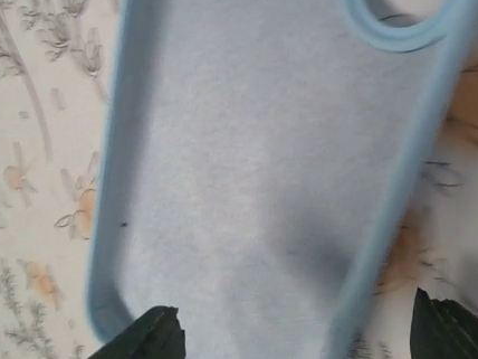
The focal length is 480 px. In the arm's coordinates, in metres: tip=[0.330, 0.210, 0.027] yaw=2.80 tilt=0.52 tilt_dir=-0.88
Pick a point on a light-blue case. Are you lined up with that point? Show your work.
Light-blue case: pixel (279, 98)
Going straight down, the gripper lands at: (342, 293)
Offset right in the picture ≈ -0.015 m
Offset up in the picture ≈ 0.045 m
Picture right, in the arm's axes = (cos(yaw), sin(yaw)) = (cos(2.80), sin(2.80)) = (-0.942, 0.335)
Picture up, in the arm's axes = (-sin(yaw), cos(yaw)) = (-0.335, -0.942)
Move = offset right × picture right + offset up × picture up = -0.015 × (-0.942, 0.335) + 0.045 × (-0.335, -0.942) = (-0.001, -0.047) m
New position = tip + move = (0.330, 0.210) + (-0.001, -0.047) = (0.329, 0.163) m
Distance to move = √((-0.001)² + (-0.047)²) = 0.047 m
Lined up (within 0.02 m)? 0.047 ≥ 0.02, so no
